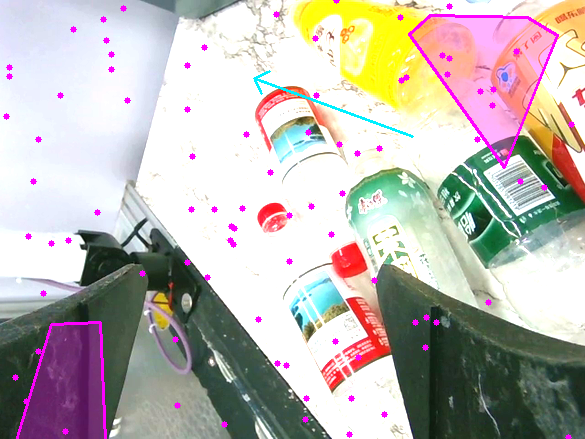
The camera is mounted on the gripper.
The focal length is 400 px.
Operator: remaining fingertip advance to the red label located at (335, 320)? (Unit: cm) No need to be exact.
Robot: 6
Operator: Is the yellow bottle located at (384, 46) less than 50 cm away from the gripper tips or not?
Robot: Yes
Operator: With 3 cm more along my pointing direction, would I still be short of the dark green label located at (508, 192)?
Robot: Yes
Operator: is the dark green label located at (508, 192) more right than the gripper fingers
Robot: Yes
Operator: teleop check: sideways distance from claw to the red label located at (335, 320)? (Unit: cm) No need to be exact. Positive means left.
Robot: -5
